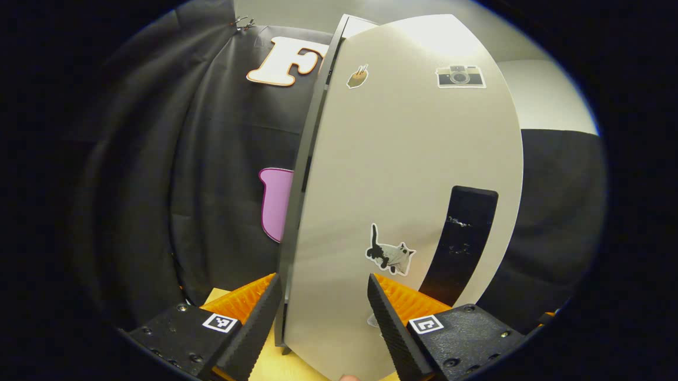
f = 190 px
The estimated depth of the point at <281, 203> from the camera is 60.0 centimeters.
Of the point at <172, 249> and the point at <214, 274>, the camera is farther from the point at <214, 274>.
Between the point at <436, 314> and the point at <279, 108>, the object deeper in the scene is the point at <279, 108>.
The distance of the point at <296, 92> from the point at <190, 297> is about 97.2 centimeters.
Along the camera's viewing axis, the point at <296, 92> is 55.8 centimeters out.
